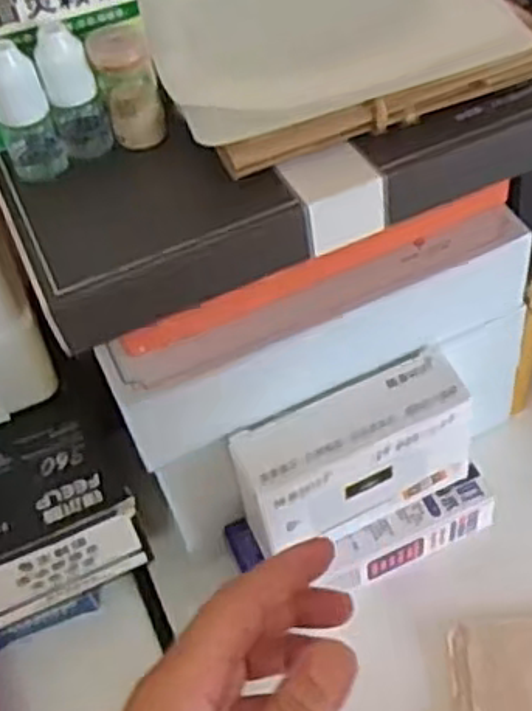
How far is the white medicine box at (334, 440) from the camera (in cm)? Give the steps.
Endpoints: (243, 505), (470, 402)
Actual size ≈ 12.1 cm
Size in pixels = sqrt((470 - 243)^2 + (505 - 402)^2) = 249 px
Focal length ≈ 890 px
Depth = focal length * actual size / size in pixels = 890 * 12.1 / 249 = 43.2 cm
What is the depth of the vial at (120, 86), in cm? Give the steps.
Endpoints: (107, 25), (149, 149)
Actual size ≈ 5.0 cm
Size in pixels = sqrt((149 - 107)^2 + (149 - 25)^2) = 131 px
Depth = focal length * actual size / size in pixels = 890 * 5.0 / 131 = 34.0 cm
